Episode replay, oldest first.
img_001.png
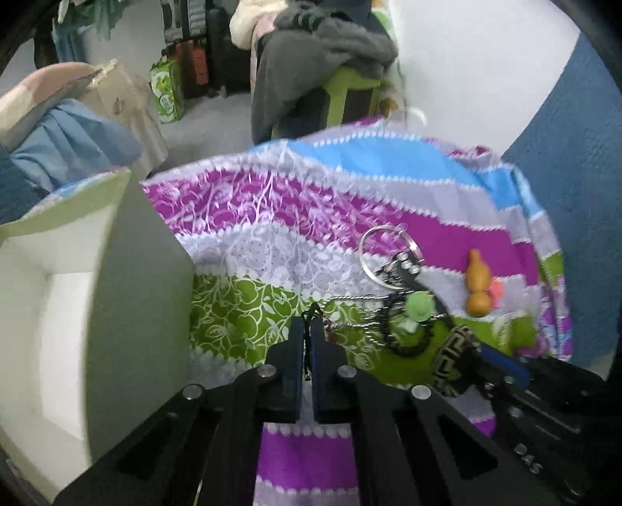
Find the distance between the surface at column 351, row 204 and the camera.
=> 9.1 in
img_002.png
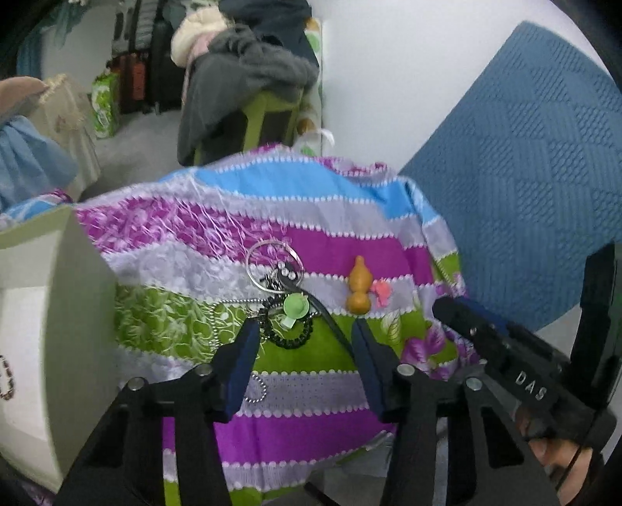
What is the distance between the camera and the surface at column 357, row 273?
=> 10.9 in
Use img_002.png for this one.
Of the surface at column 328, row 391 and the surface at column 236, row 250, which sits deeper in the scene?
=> the surface at column 236, row 250
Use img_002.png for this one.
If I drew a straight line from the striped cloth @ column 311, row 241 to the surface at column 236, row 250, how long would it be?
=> 3.7 in
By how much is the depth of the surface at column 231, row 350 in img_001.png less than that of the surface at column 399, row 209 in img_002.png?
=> 8.1 in
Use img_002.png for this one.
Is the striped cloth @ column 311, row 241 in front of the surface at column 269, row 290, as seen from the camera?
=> no
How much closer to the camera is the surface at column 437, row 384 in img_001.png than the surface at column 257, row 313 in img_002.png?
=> 4.3 in
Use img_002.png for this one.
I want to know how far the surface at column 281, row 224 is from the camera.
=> 11.5 in
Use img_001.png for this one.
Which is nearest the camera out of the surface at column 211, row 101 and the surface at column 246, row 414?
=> the surface at column 246, row 414
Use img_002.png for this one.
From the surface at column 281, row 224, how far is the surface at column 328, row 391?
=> 7.8 in
